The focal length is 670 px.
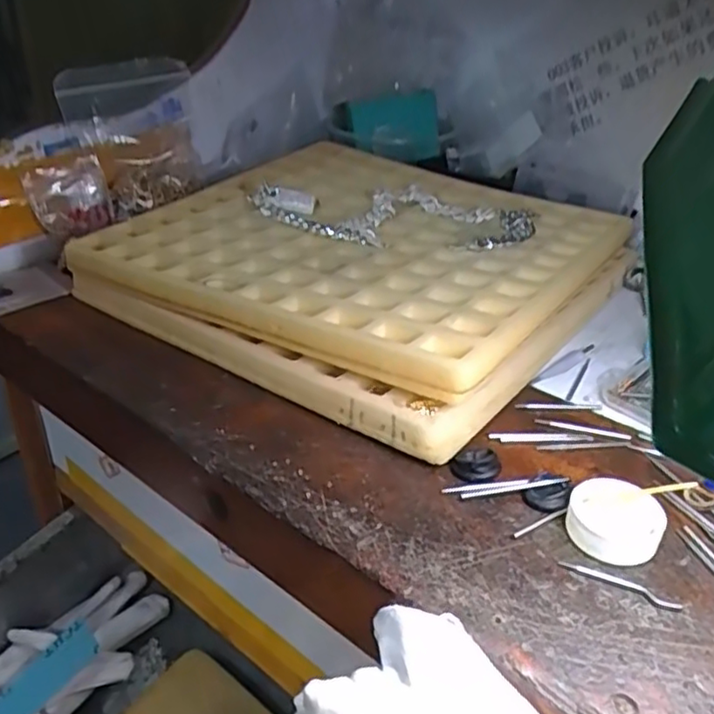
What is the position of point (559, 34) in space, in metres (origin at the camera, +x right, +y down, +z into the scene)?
(0.156, -0.249, 0.514)

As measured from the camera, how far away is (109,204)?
438mm

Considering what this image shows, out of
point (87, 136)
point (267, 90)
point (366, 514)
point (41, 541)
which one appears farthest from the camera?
point (267, 90)

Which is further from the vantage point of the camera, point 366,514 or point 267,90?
point 267,90

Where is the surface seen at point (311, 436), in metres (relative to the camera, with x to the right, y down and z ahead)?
(-0.020, 0.035, 0.291)

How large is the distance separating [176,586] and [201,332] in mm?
158

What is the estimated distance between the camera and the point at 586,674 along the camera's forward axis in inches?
7.73

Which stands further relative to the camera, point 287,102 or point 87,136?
point 287,102

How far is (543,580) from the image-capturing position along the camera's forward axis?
0.744 feet

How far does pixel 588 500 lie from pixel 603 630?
52 millimetres

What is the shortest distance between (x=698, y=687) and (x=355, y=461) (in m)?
0.141

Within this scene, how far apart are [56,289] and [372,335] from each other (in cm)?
21.9

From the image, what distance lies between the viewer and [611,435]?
296mm

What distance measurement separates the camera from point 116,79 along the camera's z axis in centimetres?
40.6

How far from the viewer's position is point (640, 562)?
23.3 cm

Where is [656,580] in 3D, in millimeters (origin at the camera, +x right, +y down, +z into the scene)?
(103, 76, 228)

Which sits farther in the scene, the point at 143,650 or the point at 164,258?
the point at 143,650

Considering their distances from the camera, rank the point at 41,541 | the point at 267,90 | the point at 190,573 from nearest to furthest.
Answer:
the point at 190,573 < the point at 41,541 < the point at 267,90

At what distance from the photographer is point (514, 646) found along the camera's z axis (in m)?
0.204

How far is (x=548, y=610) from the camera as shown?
0.216 m

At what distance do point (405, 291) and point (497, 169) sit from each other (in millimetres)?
258

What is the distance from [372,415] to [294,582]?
74 mm

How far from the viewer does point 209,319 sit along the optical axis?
33.2 cm
